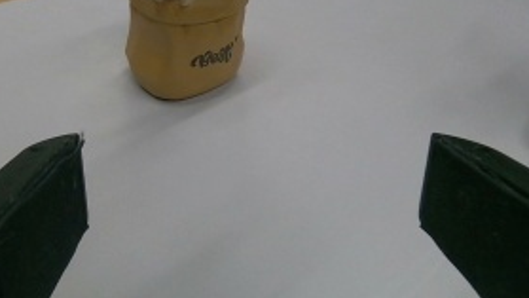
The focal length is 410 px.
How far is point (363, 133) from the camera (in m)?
0.28
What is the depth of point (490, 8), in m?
0.42
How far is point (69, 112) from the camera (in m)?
0.28
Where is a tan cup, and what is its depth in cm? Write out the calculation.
Pixel: (188, 37)
Endpoints: (129, 15), (243, 20)
Apparent size = √((243 - 129)² + (20 - 15)²) = 114 px
Physical size ≈ 7.5 cm
Distance from the camera = focal length × physical size / apparent size = 410 × 7.5 / 114 = 27.0 cm
